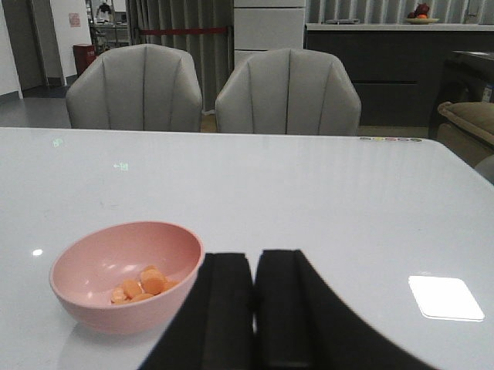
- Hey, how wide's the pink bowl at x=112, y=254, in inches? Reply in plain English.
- Side to side, the width of the pink bowl at x=112, y=254 is about 5.0 in.
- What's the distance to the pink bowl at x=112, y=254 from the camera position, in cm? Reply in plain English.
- The estimated depth of the pink bowl at x=112, y=254 from the camera is 39.8 cm.
